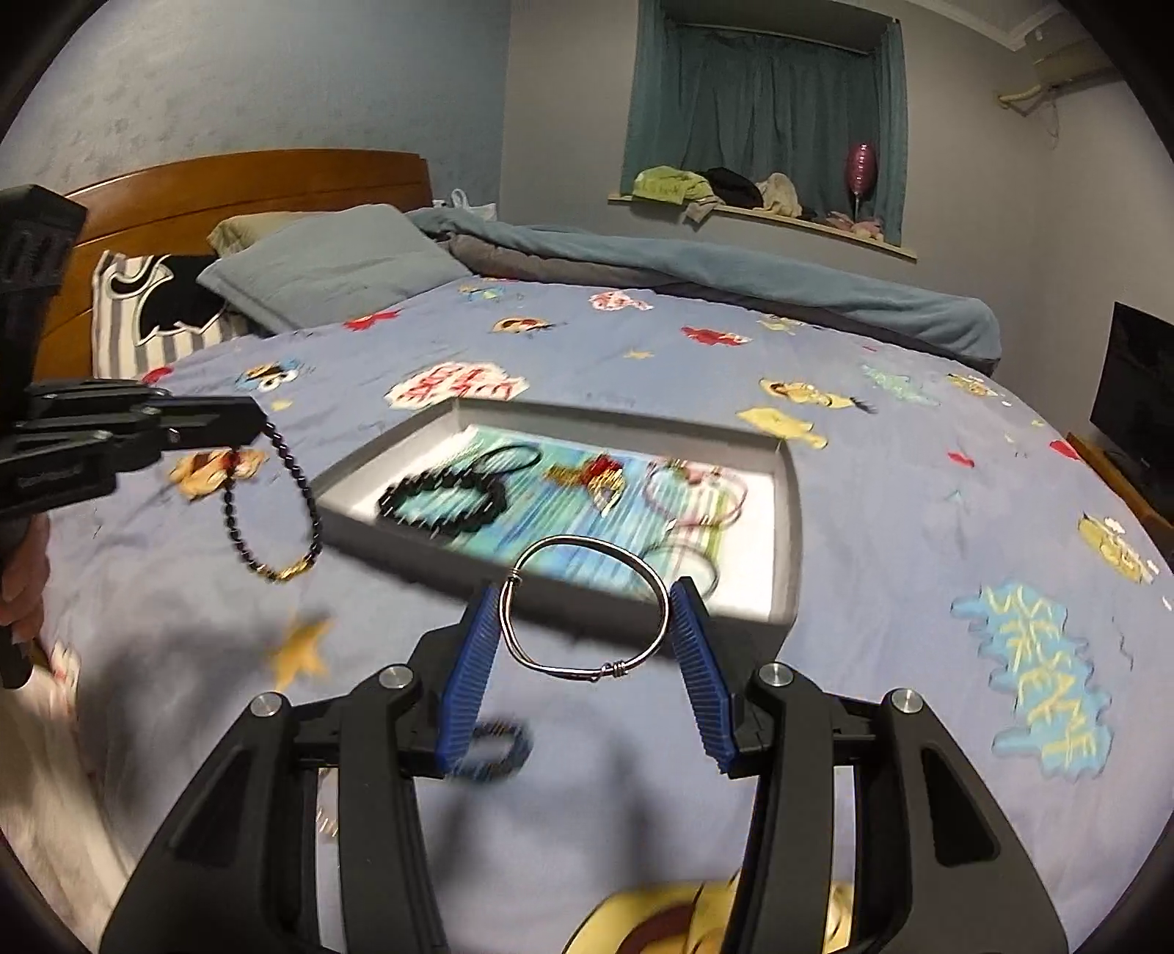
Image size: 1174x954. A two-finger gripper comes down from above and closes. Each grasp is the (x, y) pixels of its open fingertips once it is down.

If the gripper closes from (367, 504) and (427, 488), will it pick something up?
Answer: No

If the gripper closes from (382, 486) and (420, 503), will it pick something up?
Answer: Yes

